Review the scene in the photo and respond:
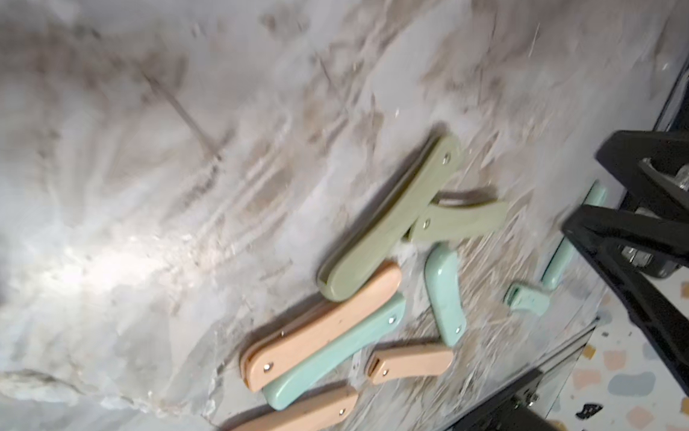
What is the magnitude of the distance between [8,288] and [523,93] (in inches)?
10.70

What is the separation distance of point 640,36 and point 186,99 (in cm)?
36.0

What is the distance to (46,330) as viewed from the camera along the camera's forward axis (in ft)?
0.353

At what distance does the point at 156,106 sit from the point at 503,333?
15.55 inches

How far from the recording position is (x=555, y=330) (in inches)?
22.31

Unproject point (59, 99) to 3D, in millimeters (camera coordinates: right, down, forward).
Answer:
(-73, -28, 92)

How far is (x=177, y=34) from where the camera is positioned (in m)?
0.109

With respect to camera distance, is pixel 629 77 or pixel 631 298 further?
pixel 629 77

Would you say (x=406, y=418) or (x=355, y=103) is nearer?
(x=355, y=103)

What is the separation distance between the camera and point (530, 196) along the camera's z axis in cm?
33.8

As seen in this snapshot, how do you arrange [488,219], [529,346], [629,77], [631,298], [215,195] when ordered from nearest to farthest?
1. [215,195]
2. [631,298]
3. [488,219]
4. [629,77]
5. [529,346]

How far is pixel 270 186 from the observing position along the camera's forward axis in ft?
0.506

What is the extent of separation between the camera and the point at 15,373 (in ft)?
0.345

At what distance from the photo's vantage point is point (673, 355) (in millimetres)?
187

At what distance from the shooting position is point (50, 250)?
0.333 feet

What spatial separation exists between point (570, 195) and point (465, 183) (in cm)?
17.8

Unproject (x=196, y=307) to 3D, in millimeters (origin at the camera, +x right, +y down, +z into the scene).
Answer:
(-57, 34, 148)

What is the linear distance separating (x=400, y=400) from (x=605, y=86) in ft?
0.859

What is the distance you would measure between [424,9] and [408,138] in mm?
51

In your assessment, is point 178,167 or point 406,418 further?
point 406,418

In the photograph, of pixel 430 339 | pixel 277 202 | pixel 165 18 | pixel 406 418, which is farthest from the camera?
pixel 406 418

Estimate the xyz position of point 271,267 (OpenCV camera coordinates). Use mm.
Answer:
(-32, 21, 171)

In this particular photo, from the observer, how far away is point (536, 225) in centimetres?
37.0
